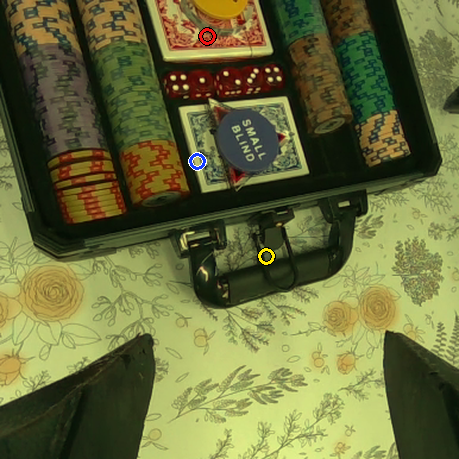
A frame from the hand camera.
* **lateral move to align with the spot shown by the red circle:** 4.7cm to the left
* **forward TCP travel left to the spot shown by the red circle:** 28.8cm
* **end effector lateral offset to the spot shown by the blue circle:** 5.1cm to the left
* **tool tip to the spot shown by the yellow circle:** 22.4cm
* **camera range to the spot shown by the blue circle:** 33.5cm
